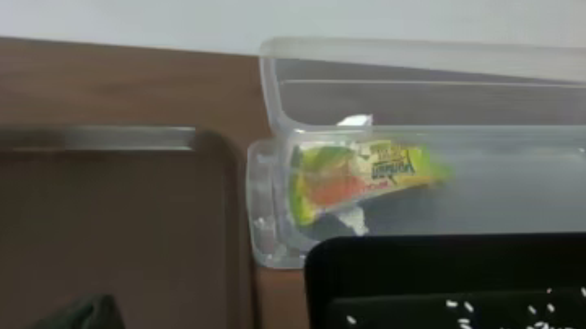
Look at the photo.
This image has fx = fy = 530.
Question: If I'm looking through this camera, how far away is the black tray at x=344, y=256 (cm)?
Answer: Roughly 30.3 cm

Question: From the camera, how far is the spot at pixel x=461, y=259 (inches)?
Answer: Roughly 12.2 in

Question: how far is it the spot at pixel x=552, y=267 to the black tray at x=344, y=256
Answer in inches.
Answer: Roughly 5.4 in

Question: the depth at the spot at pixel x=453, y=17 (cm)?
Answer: Roughly 58.1 cm

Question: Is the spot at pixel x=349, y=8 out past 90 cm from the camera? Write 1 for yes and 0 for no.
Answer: 0

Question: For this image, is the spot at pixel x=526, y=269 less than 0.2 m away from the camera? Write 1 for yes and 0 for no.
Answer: 0

